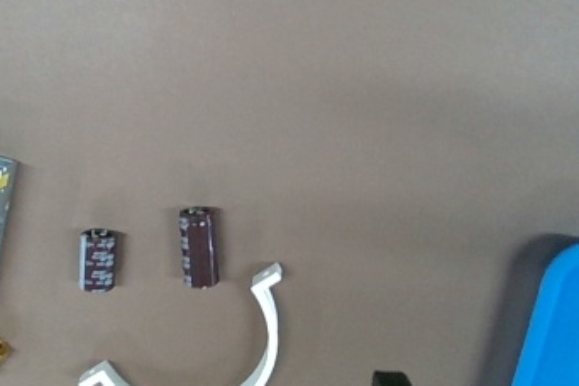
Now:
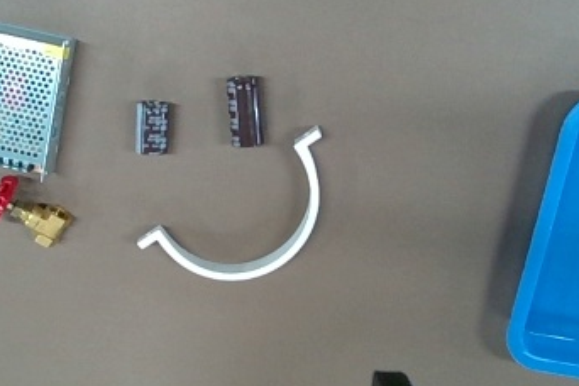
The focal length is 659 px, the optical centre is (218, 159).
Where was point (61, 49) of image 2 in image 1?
out of view
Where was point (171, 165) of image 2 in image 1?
[118, 297]
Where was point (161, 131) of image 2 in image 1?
[106, 267]
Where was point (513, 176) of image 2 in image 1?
[492, 323]
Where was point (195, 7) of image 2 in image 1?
[147, 132]
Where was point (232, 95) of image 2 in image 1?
[185, 232]
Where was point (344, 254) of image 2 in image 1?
out of view
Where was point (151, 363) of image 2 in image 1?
out of view
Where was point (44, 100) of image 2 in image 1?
out of view
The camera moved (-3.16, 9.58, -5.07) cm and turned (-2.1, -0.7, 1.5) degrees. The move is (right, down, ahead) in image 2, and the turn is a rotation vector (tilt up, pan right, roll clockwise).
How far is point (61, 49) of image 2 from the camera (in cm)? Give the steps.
Match in image 1: out of view, so can't triangulate
Depth by eye ≈ 56.5 cm
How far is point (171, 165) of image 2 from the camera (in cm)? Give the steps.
Match in image 1: (118, 297)
Lens distortion: small
Corrected for the turn = (118, 297) rotated by (2.1, 0.7, -1.5) degrees = (130, 274)
Disparity in y = 274 − 165 = 109 px
Pixels from centre = 274 − 159 = 115 px
Depth = (focal length × move down − pixels from centre × move ahead) ÷ disparity = (659 × 9.58 − 115 × (-5.07)) ÷ 109 = (6313.22 − (-583.05)) ÷ 109 = 6896.27 ÷ 109 = 63.3 cm
